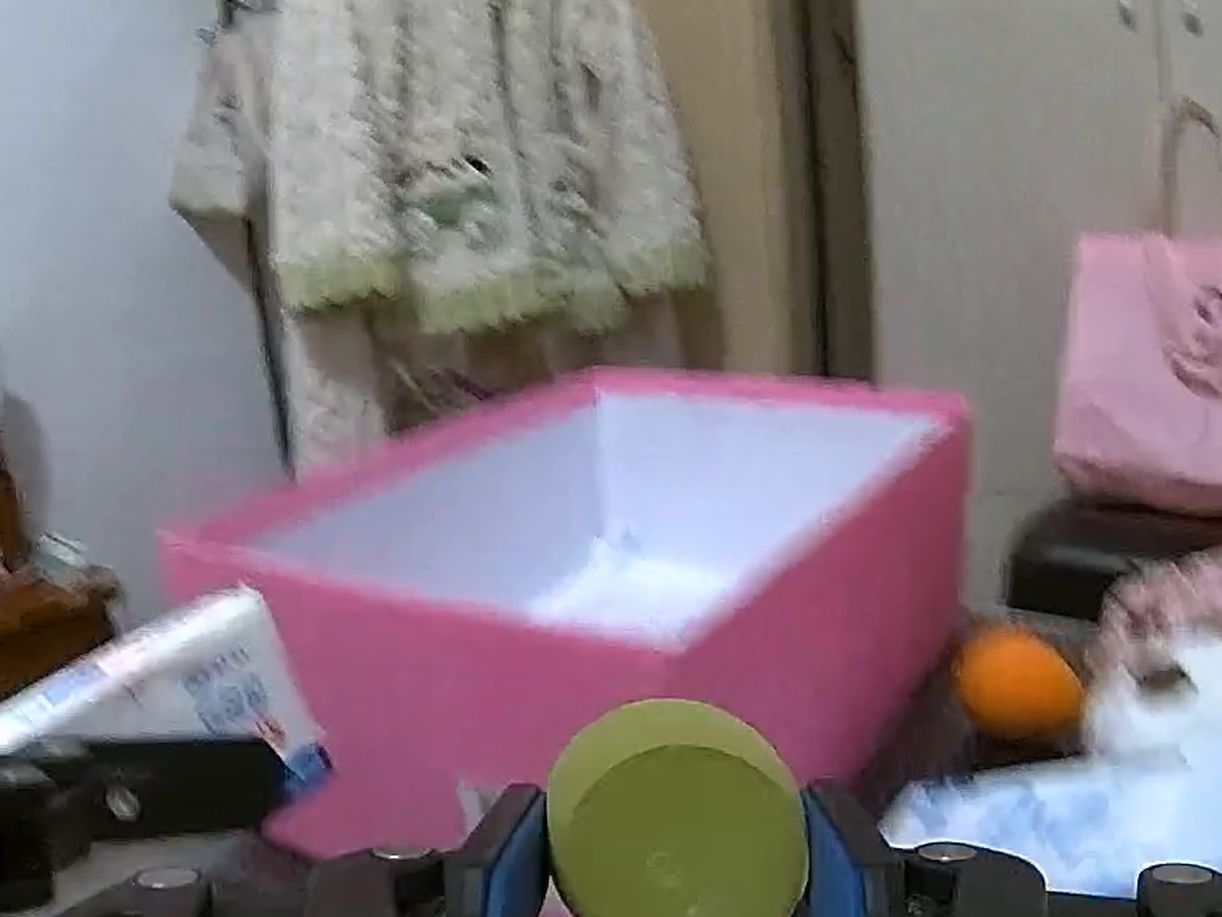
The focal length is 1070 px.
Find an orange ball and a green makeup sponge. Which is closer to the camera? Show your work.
Orange ball: pixel (1016, 681), depth ≈ 38.6 cm
Green makeup sponge: pixel (679, 834), depth ≈ 13.0 cm
Compare the depths: 13.0 < 38.6
Closer to the camera: green makeup sponge
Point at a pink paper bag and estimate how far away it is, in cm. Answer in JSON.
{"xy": [1216, 366], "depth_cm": 94.1}
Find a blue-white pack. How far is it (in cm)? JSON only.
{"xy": [1088, 824], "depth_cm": 27.3}
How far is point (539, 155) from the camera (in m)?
1.179
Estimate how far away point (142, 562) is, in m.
1.527
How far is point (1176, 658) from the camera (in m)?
0.313
